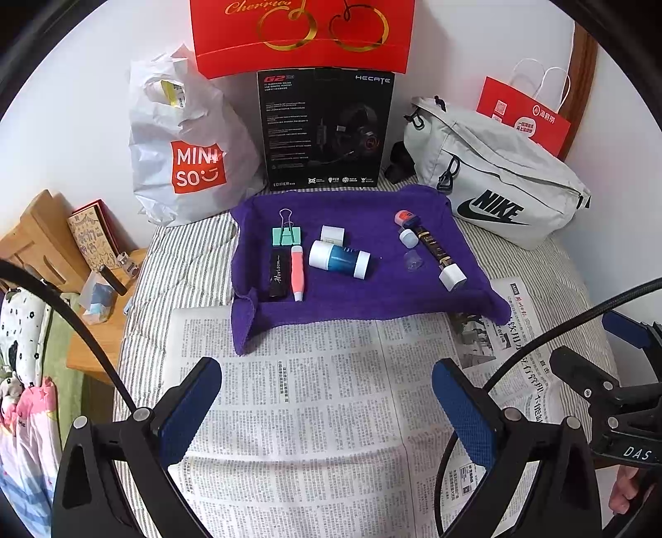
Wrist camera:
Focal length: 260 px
What's the 3D distance the point at (258, 493) to the point at (367, 336), in cm? Answer: 22.2 centimetres.
Is the point at (332, 426) at less than 10 centimetres from the camera? True or false? Answer: False.
how far away is the point at (213, 353) from the camera in this shot
Report lengths in cm. Answer: 27.9 centimetres.
What's the 3D distance the point at (213, 353) to the point at (332, 426), in cm? Answer: 16.2 centimetres.
How far away from the viewer does the point at (311, 423) sit, in cm? Answer: 24.0 centimetres.
Find the depth of the point at (185, 470). Report lengths in cm. Answer: 19.4 centimetres.
Estimate how far from the lens the point at (526, 173) is. Report lengths in cm. Answer: 31.4 centimetres.
